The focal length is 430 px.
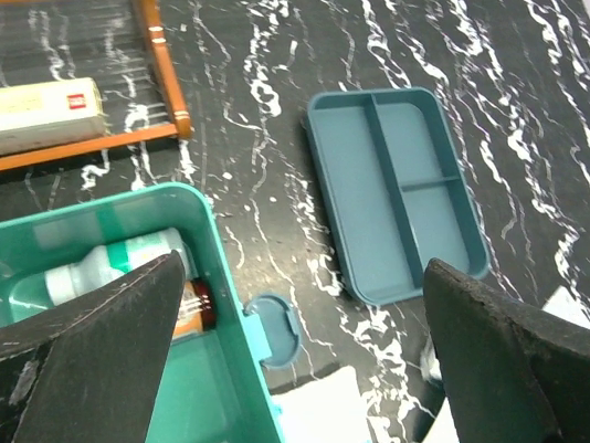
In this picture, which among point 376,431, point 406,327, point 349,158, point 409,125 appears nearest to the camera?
point 376,431

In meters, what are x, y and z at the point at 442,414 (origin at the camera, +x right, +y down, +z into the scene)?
(0.133, 0.174, 0.389)

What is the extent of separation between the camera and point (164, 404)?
13.76 inches

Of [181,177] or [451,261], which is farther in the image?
[451,261]

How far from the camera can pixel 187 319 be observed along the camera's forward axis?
329mm

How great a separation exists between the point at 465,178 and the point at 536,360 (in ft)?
1.466

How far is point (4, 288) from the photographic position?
0.332 m

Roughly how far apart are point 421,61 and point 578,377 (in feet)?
1.686

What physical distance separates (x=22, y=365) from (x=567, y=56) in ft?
2.369

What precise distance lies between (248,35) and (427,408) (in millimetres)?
417

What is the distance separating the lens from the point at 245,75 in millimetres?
447

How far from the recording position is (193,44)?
1.442 ft

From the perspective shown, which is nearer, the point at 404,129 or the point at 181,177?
the point at 181,177

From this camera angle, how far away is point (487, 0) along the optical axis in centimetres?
57.6

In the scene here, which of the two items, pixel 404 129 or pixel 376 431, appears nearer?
pixel 376 431

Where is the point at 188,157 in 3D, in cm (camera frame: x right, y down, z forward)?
(-10.0, -6.0, 40.8)

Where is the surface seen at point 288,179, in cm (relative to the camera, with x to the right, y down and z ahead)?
(-0.6, -4.2, 43.0)

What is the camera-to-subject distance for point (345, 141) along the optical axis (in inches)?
17.94

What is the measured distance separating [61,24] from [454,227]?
1.451 feet

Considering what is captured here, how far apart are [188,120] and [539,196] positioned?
415 millimetres

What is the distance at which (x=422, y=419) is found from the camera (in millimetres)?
405

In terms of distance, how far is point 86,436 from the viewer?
0.089 m

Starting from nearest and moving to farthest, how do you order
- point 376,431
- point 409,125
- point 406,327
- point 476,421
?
point 476,421 < point 376,431 < point 406,327 < point 409,125
